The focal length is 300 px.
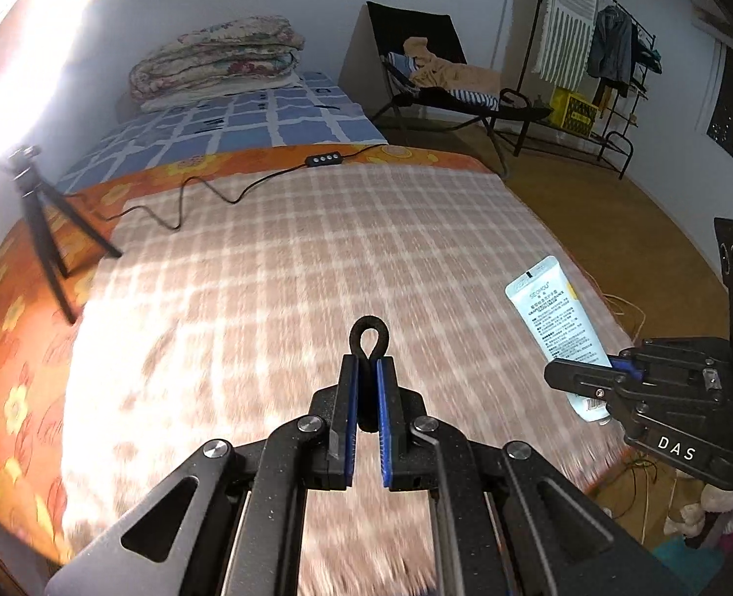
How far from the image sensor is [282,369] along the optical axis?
235mm

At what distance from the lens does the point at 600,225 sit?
120.9cm

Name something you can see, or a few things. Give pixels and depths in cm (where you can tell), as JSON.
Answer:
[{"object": "checked blanket", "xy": [315, 254], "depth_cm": 32.3}, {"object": "folding chair", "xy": [443, 92], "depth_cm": 78.8}, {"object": "hair tie", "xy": [368, 338]}, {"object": "clothes rack", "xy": [609, 77]}, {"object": "tripod", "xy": [46, 224]}, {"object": "inline remote", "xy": [323, 159], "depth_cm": 45.6}]

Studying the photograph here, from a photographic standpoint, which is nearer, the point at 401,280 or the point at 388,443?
the point at 388,443

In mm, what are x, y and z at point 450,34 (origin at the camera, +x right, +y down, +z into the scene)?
(485, -1504, 1187)

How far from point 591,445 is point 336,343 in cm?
27.6

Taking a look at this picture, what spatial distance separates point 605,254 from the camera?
104.6 centimetres

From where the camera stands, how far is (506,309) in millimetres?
308

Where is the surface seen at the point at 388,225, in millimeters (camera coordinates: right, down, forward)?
(27, -91, 372)

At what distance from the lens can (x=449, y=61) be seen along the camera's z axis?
1.200 meters

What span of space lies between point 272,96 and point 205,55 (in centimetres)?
37.2

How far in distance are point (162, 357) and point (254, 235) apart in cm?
17.5

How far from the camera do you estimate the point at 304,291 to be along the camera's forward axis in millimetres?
289

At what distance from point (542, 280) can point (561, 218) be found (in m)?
1.341

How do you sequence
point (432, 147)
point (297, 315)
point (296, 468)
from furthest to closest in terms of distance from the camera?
point (432, 147) > point (297, 315) > point (296, 468)

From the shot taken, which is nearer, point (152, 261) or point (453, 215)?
point (152, 261)

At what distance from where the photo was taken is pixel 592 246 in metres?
1.065

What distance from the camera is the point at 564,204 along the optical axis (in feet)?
4.103
